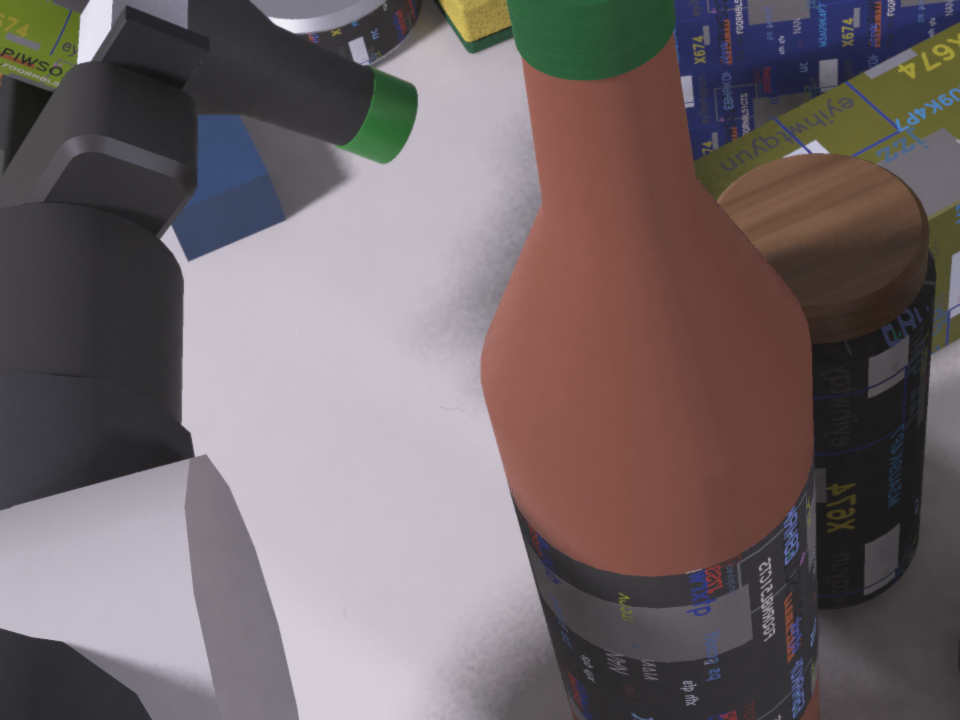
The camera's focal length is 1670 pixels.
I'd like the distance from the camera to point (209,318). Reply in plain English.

Point (209,318) has a depth from the camera of 66.8 cm.

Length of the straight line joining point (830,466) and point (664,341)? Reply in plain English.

Point (664,341) lies at a distance from point (830,466) of about 14.7 cm.

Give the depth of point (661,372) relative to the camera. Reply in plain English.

Along the camera's viewing axis, point (661,372) is 34.6 cm out.

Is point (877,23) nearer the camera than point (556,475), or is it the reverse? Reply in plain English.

When point (877,23) and point (556,475) are compared by distance to the camera, the closer is point (556,475).

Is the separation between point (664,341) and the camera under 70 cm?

yes

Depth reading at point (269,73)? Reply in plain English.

The photo places point (269,73) at a depth of 53.8 cm.

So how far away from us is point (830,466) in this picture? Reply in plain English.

Judging by eye, point (830,466) is 47.3 cm from the camera.

